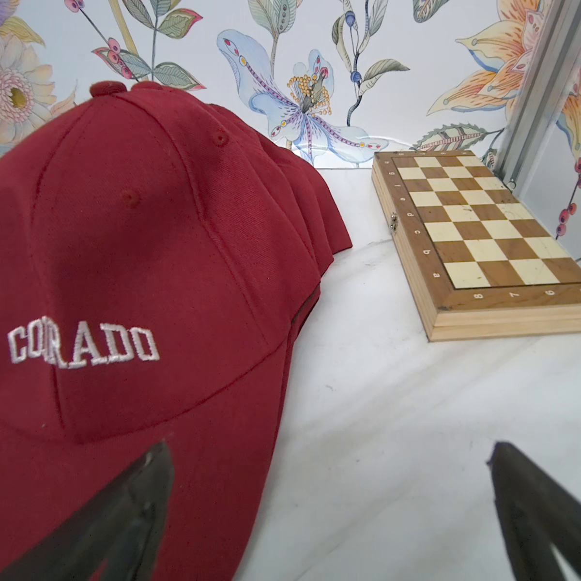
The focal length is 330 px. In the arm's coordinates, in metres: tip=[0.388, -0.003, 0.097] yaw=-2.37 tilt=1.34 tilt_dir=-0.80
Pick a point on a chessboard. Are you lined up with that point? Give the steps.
Chessboard: pixel (494, 277)
Spot straight below the gripper: (327, 547)
Error right in the picture ≈ 0.118 m
Error up in the picture ≈ 0.142 m
Picture right, in the arm's axes = (cos(yaw), sin(yaw)) = (cos(-2.37), sin(-2.37)) = (-0.717, -0.697)
Picture up, in the arm's axes = (-sin(yaw), cos(yaw)) = (0.697, -0.717)
Move = error right * picture right + error up * picture up = 0.118 * (-0.717, -0.697) + 0.142 * (0.697, -0.717) = (0.014, -0.184) m
Target = tip + move = (0.388, -0.003) + (0.014, -0.184) = (0.402, -0.187) m
Length of the move = sqrt(0.014^2 + (-0.184)^2) = 0.185 m
Lined up (within 0.02 m)? 0.185 >= 0.02, so no
